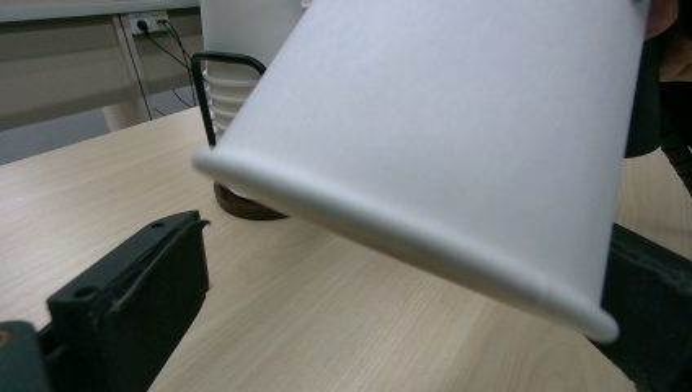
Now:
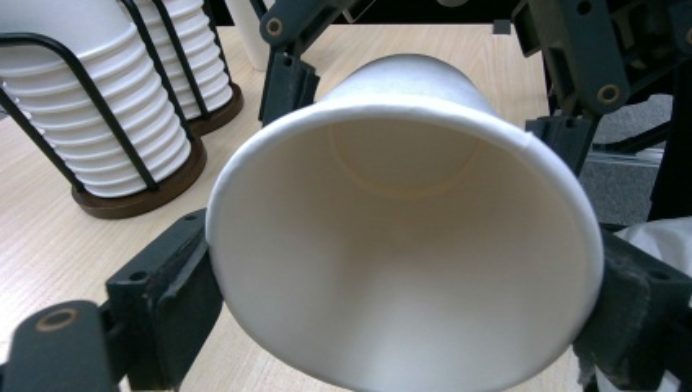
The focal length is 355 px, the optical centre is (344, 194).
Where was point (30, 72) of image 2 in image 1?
[233, 84]
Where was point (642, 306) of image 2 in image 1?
on the gripper
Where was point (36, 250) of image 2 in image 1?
hidden
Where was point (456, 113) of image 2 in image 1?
moved
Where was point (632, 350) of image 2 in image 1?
on the gripper
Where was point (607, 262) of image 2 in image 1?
on the gripper
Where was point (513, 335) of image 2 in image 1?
out of view
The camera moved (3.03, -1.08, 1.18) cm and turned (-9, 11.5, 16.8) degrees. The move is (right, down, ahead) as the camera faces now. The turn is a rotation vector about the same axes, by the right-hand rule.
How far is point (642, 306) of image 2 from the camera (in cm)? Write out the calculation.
Match in image 1: it moves with the camera, so can't triangulate
Depth by eye ≈ 5.8 cm
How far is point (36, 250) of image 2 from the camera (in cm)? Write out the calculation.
Match in image 1: hidden, so can't triangulate
Depth by eye ≈ 24.5 cm
